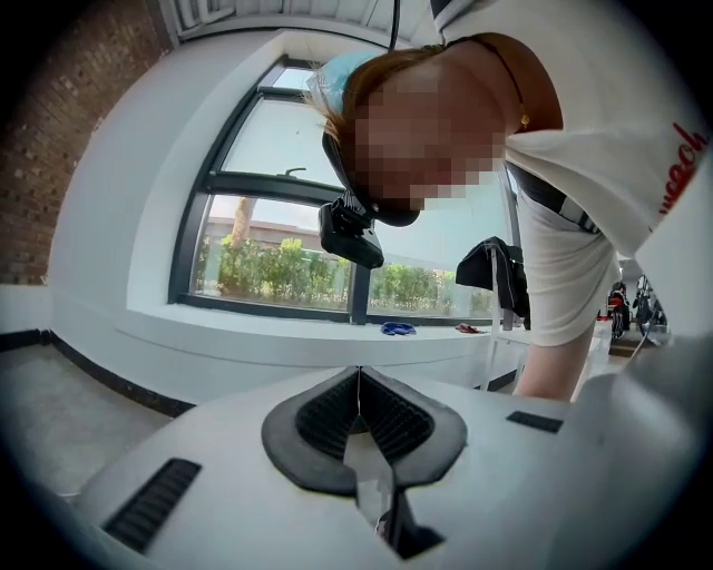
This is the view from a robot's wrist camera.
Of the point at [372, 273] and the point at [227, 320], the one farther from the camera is the point at [372, 273].
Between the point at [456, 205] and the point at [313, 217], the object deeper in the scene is the point at [456, 205].
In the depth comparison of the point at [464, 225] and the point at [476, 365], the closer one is the point at [476, 365].
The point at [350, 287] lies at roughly 87.2 centimeters from the camera.
